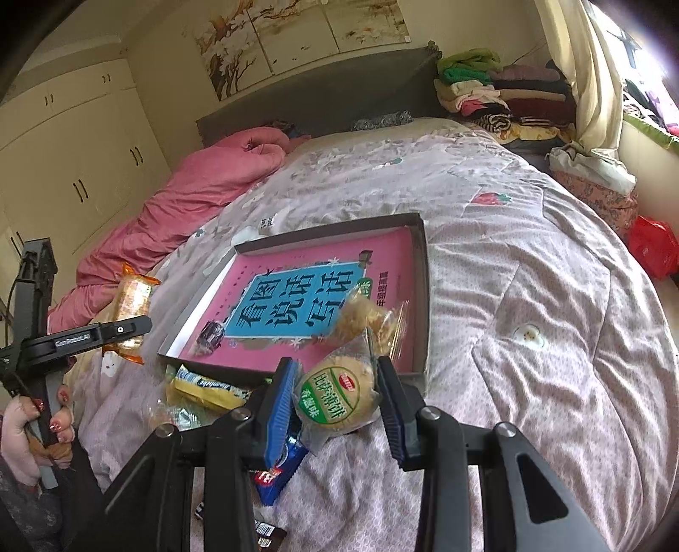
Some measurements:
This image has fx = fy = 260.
The range from the camera to the tray at x=422, y=297 is 21.9 cm.
The range from the camera to pixel x=385, y=302 is 25.1 cm.
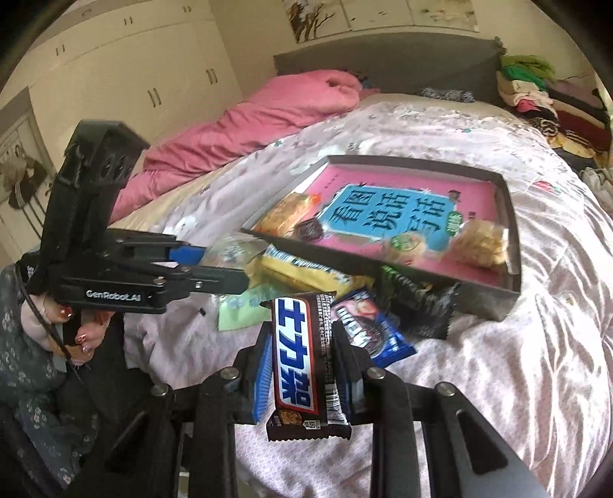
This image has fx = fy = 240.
The range from the camera to pixel x=231, y=80 is 210.2 cm.
The range from the camera to pixel x=301, y=151 is 52.5 cm.
